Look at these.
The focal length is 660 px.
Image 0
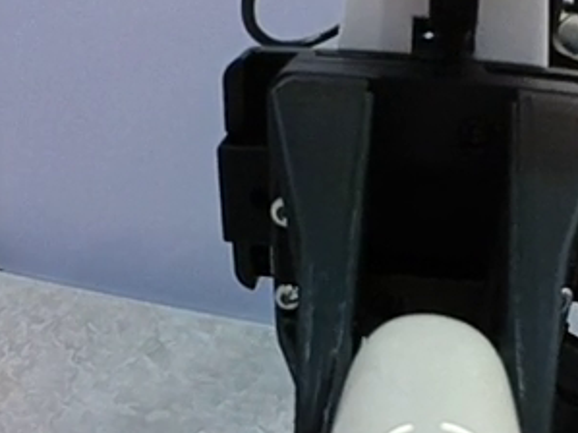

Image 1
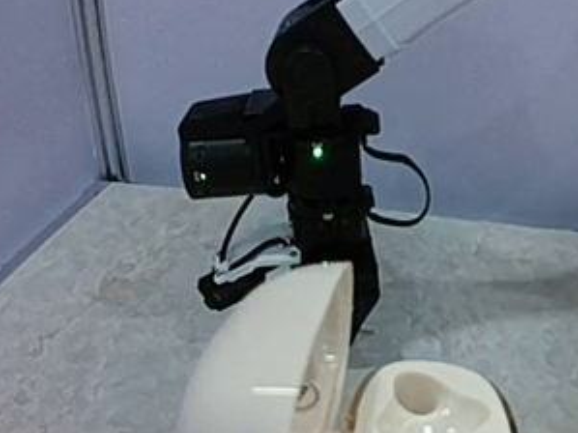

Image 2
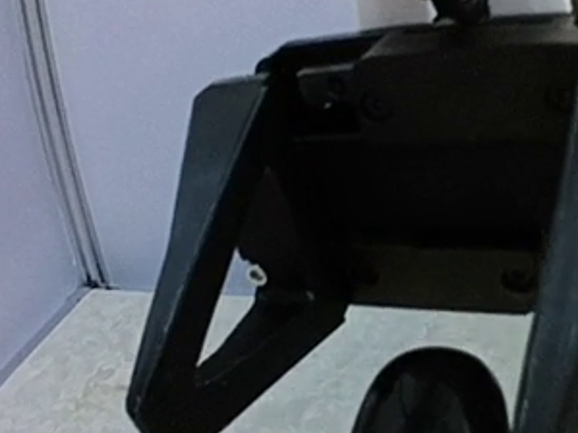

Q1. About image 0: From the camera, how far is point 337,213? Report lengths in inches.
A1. 4.2 in

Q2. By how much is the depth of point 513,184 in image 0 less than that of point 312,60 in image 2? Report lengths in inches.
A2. 1.7 in

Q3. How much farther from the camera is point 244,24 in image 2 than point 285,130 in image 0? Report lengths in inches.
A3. 25.7 in

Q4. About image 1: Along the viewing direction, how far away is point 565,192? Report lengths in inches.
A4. 29.5 in

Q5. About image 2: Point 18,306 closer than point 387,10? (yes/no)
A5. No

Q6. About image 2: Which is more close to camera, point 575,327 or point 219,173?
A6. Point 575,327

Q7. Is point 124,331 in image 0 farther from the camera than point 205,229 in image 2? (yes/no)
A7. Yes

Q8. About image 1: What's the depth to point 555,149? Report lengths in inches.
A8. 28.7 in

